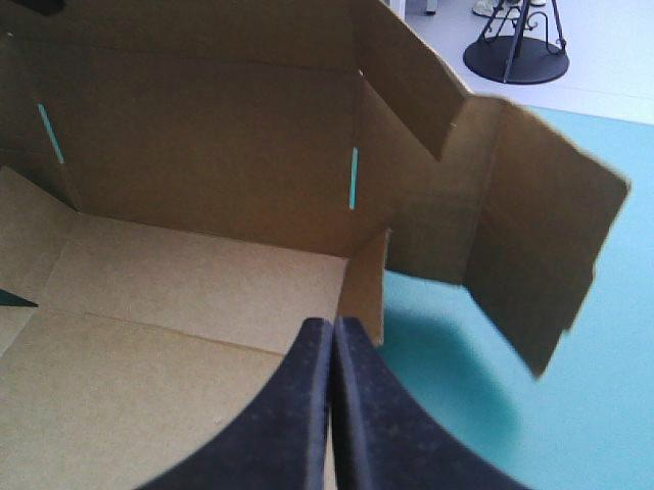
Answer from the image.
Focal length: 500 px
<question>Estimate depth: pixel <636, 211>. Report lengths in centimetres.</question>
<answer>~51.8 cm</answer>
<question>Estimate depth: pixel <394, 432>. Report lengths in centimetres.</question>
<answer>~7.3 cm</answer>
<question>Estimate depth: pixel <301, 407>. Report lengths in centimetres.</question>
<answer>~8.0 cm</answer>
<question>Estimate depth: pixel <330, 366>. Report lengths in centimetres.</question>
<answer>~9.9 cm</answer>
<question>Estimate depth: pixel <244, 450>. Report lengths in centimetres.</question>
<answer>~6.7 cm</answer>
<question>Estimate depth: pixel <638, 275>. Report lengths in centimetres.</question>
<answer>~45.4 cm</answer>
